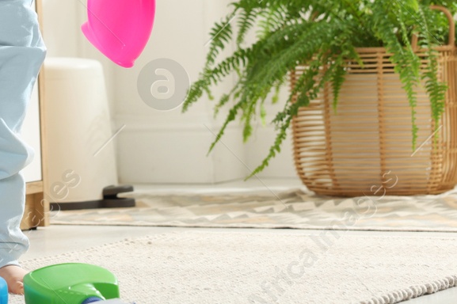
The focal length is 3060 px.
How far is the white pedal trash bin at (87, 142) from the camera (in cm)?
531.0
